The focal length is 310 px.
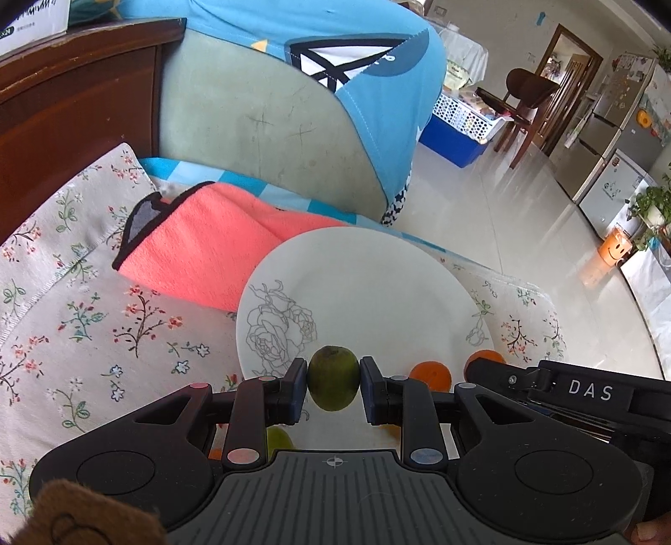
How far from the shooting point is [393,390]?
10.4cm

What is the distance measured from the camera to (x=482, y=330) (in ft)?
0.824

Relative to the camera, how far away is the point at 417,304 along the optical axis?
261 mm

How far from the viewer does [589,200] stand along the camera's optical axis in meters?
2.030

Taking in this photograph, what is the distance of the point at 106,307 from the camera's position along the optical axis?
184 millimetres

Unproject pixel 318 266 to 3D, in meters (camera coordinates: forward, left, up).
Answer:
(0.244, 0.014, 0.019)

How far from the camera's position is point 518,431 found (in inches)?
2.47

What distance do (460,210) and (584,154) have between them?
7.662 feet

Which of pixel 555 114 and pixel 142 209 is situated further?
pixel 555 114

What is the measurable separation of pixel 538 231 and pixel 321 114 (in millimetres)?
1558

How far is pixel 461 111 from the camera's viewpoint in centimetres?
132.7

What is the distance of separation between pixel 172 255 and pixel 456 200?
127.3cm

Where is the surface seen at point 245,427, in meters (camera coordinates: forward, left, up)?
(0.072, 0.023, -0.035)

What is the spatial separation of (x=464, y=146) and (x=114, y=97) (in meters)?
1.634

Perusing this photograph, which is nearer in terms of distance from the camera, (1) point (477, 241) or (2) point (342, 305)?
(2) point (342, 305)

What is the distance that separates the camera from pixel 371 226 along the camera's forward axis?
1.144ft
